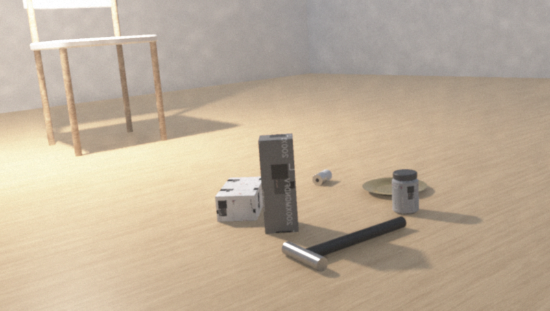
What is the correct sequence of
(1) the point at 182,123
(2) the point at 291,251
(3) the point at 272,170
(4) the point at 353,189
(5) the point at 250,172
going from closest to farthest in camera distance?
(2) the point at 291,251 → (3) the point at 272,170 → (4) the point at 353,189 → (5) the point at 250,172 → (1) the point at 182,123

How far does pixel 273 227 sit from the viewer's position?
1.212 meters

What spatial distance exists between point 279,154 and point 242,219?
8.70 inches

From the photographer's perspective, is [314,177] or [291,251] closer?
[291,251]

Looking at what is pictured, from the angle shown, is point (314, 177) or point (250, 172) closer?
point (314, 177)

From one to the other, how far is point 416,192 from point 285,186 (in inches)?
12.15

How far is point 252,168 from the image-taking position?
1.819 m

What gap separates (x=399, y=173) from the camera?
1.268 metres

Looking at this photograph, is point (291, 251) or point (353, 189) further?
point (353, 189)

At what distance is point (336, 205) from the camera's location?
54.21 inches

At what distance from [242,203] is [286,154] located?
0.198 metres

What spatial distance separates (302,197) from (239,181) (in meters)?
0.175

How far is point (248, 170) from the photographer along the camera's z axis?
180.6 cm

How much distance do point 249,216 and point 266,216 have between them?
10.9 centimetres

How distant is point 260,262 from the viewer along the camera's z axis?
1.065m

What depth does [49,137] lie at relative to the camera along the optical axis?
8.270ft

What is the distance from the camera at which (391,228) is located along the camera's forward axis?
45.62 inches

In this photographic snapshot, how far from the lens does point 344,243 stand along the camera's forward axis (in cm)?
108.8

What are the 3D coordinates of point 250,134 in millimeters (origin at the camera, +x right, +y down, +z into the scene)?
(-111, -94, 2455)

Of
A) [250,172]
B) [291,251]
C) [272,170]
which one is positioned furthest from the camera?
[250,172]

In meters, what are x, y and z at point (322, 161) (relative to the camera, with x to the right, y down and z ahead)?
(0.160, 0.021, 1.849)

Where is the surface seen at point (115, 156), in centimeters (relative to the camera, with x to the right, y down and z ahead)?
(-63.1, 0.4, 218.0)

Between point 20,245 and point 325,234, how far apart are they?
69.2 centimetres
